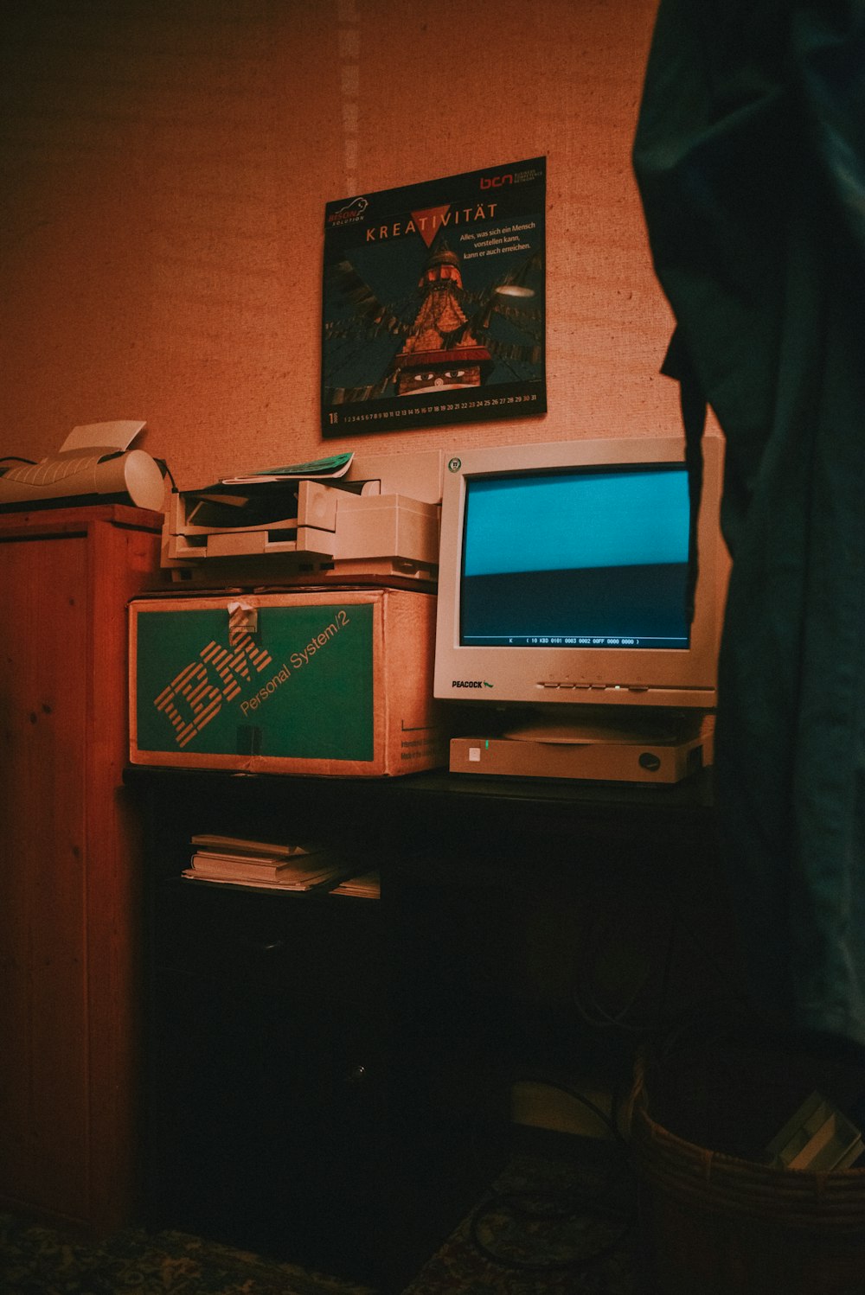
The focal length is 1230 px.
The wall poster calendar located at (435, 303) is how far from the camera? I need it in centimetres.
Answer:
205 cm.
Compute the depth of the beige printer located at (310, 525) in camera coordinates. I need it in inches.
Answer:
67 in.
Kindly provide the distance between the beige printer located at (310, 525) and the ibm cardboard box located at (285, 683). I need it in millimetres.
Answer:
221 mm.
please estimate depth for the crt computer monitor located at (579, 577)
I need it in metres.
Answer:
1.64 m.
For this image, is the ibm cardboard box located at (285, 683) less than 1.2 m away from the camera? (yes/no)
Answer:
No.
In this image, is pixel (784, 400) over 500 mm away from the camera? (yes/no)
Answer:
Yes.
